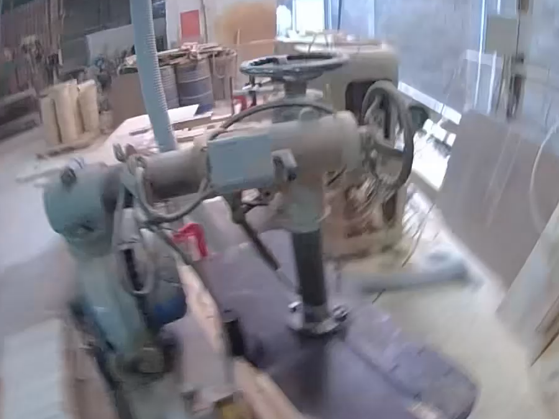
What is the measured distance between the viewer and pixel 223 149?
517 millimetres

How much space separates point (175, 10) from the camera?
4300 millimetres

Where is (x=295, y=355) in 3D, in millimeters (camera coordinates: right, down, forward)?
(23, 332, 843)

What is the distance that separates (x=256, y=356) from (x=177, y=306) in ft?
0.829

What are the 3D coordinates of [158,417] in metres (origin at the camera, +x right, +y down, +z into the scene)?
(-0.232, 0.340, 0.566)

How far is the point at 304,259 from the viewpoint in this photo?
849 millimetres

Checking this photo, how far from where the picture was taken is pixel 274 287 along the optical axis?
105.8 centimetres

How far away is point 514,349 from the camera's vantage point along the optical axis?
1355mm

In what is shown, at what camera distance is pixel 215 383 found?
2.135 feet

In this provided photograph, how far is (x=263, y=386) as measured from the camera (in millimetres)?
739

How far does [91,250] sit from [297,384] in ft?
1.611

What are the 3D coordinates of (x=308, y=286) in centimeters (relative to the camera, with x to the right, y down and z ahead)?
(6.5, 17.9, 88.7)

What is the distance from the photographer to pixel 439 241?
2.187 metres

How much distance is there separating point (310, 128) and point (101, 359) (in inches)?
23.59

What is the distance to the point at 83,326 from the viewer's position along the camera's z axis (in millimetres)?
673

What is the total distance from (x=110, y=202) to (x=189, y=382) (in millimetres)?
332

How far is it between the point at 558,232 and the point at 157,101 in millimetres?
1809
